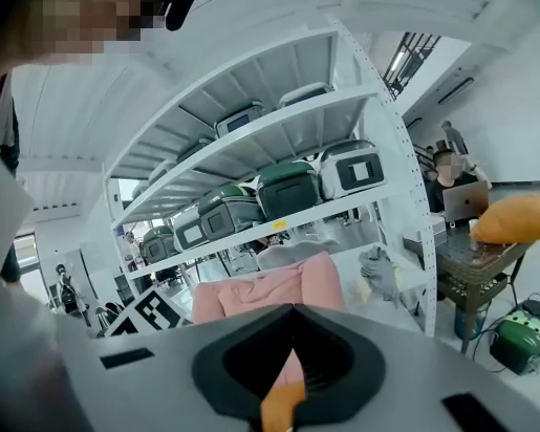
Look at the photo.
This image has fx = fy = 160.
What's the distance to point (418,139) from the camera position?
That's 3.369 m.

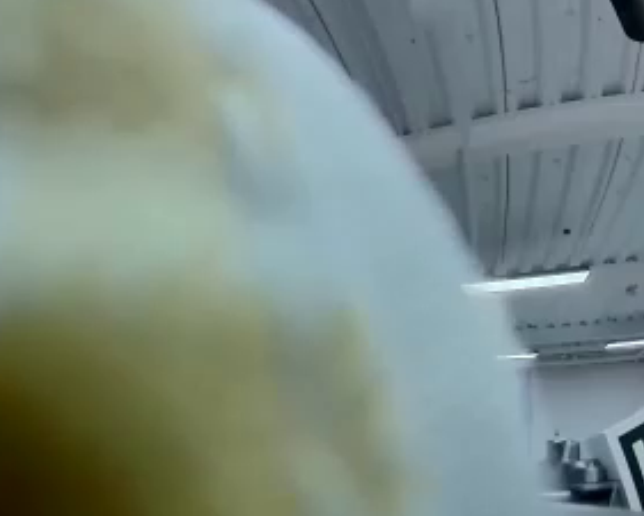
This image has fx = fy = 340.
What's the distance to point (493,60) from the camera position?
That's 1.514 m.

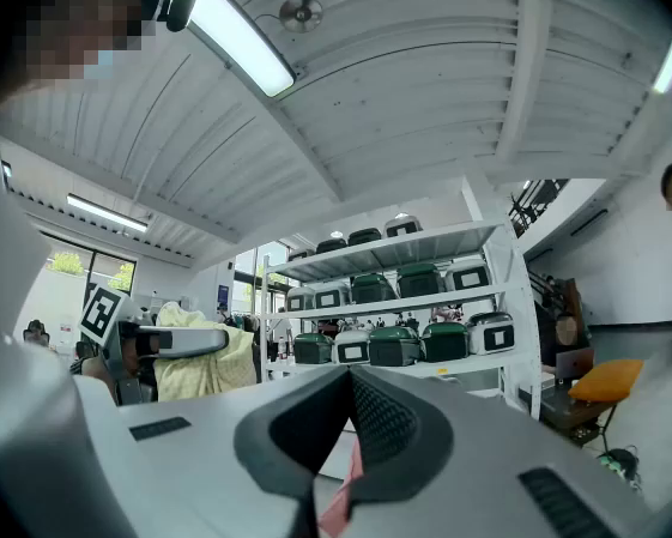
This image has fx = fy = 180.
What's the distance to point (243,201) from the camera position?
That's 2.224 m.

